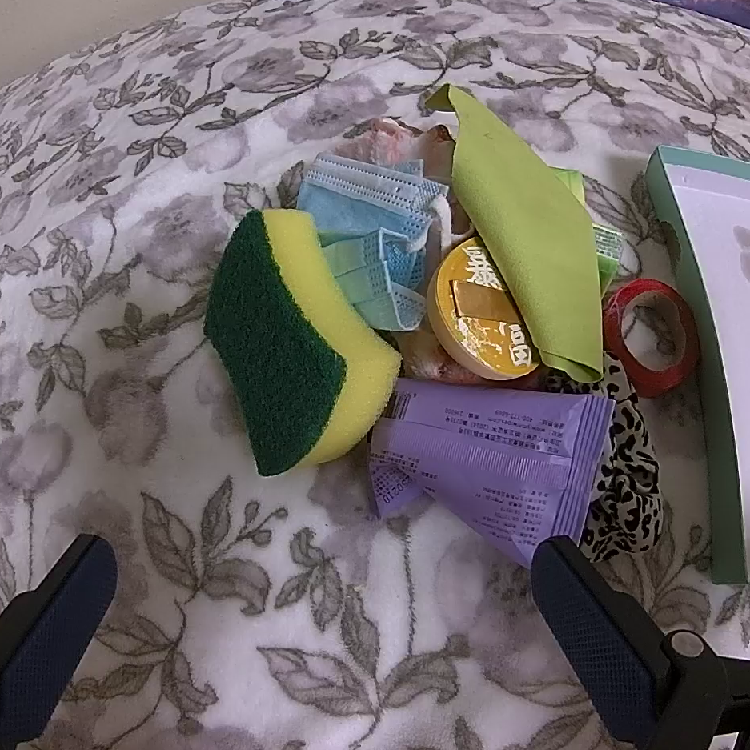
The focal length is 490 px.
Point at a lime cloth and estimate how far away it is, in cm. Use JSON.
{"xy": [523, 233], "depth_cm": 15.3}
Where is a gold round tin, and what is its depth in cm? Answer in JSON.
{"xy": [474, 313], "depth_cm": 15.1}
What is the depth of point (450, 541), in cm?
19.3
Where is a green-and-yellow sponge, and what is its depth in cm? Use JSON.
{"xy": [298, 342], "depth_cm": 16.9}
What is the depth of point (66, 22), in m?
0.434
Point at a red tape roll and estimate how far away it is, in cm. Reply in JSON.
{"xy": [651, 337], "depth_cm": 20.0}
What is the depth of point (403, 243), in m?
0.170
